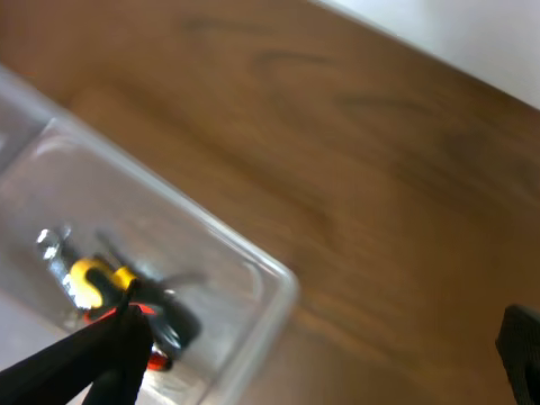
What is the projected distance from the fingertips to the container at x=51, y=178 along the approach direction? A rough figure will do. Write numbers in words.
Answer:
twenty-seven centimetres
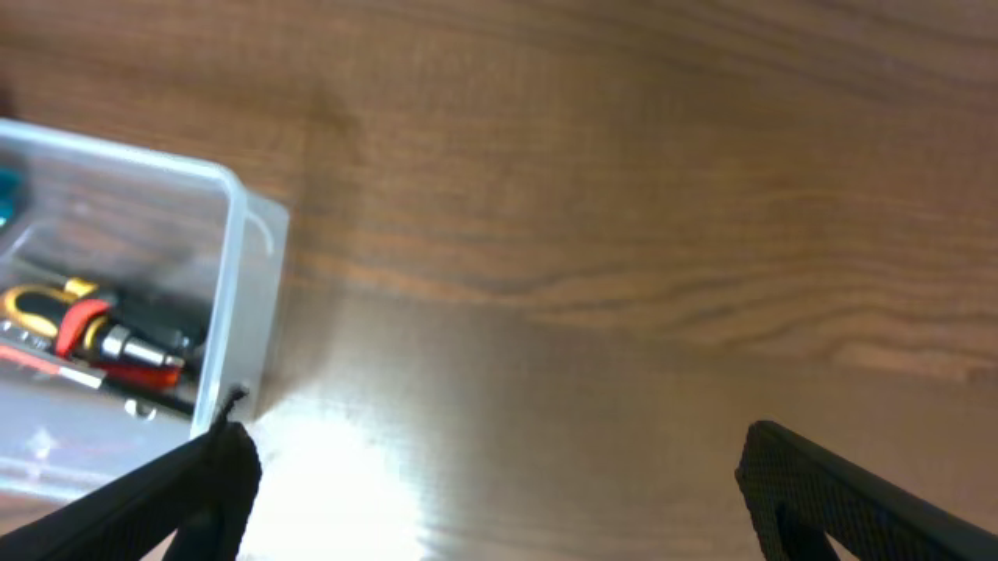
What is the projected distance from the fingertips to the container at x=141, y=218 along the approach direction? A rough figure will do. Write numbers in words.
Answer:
twenty-seven centimetres
